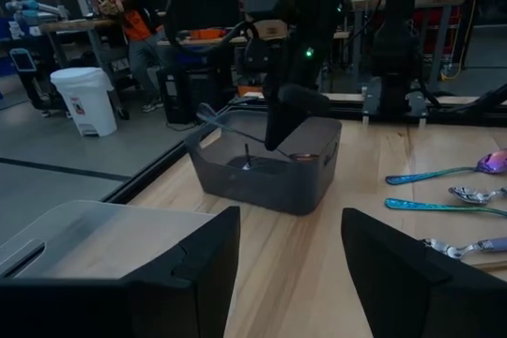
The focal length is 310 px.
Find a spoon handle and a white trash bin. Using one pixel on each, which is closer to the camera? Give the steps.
Spoon handle: at (405, 178), depth ≈ 43.0 cm
White trash bin: at (82, 84), depth ≈ 267.5 cm
Compare the depths: 43.0 < 267.5
Answer: spoon handle
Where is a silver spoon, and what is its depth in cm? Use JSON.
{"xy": [476, 197], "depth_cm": 37.4}
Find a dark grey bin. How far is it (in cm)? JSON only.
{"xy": [284, 183], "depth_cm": 36.9}
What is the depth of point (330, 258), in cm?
31.6
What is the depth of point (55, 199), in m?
2.00
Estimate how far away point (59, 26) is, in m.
2.71
